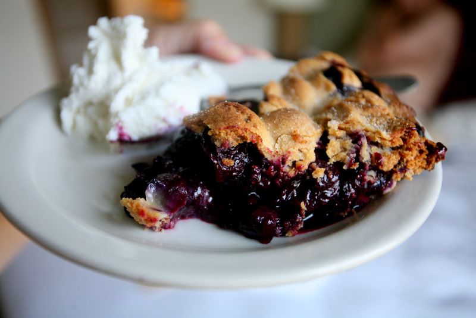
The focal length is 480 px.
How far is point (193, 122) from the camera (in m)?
0.178
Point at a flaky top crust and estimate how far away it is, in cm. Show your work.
Position in the image: (326, 114)
Endpoints: (185, 118), (435, 145)
Apparent size = √((435 − 185)² + (145 − 118)²) = 251 px
Actual size ≈ 9.6 cm
Depth = focal length × actual size / apparent size = 480 × 9.6 / 251 = 18.4 cm
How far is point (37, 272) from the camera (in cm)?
25.5
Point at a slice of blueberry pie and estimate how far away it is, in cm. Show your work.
Position in the image: (285, 156)
Endpoints: (121, 202), (416, 121)
Apparent size = √((416 − 121)² + (202 − 121)²) = 306 px
Actual size ≈ 11.4 cm
Depth = focal length × actual size / apparent size = 480 × 11.4 / 306 = 17.9 cm
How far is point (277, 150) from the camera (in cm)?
17.5
